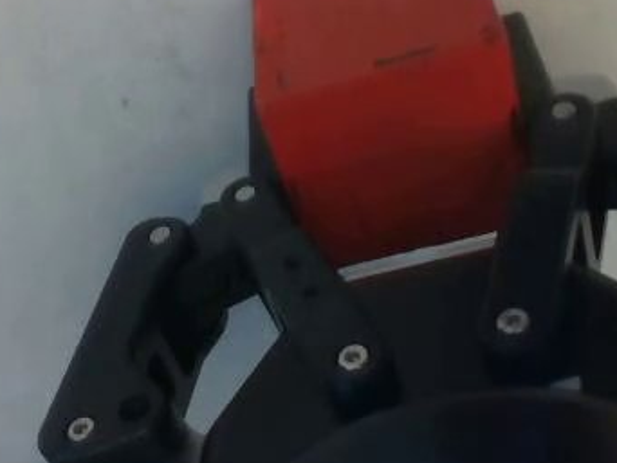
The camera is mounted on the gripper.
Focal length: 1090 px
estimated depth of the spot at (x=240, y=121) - 27cm
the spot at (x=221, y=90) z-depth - 27cm
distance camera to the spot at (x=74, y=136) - 27cm
